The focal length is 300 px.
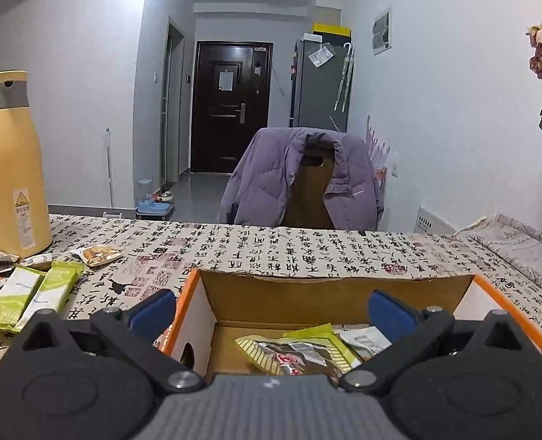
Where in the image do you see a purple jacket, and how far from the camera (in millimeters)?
(267, 173), 1106 millimeters

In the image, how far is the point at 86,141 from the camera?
2324 mm

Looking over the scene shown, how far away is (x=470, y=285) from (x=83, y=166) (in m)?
2.935

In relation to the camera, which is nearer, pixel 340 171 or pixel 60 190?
pixel 340 171

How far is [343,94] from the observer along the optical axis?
2788 mm

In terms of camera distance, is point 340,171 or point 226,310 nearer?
point 226,310

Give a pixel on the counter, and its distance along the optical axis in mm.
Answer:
(276, 247), 517 mm

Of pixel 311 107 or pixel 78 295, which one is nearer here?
pixel 78 295

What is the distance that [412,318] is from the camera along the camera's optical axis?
9.9 cm

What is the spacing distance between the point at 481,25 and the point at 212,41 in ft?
13.493

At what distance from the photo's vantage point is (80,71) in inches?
82.78

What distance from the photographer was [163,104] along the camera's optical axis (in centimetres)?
322.6

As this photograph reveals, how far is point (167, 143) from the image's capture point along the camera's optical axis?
3.555m

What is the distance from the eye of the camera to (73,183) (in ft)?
7.979

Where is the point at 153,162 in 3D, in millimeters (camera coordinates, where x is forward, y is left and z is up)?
(3041, 1263, 619)

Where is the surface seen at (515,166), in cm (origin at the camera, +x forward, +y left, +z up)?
(79.4, -85.8, 18.6)

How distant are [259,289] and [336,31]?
3.219 meters

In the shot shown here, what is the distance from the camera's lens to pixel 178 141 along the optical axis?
3.943 metres

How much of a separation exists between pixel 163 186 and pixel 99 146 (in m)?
1.185
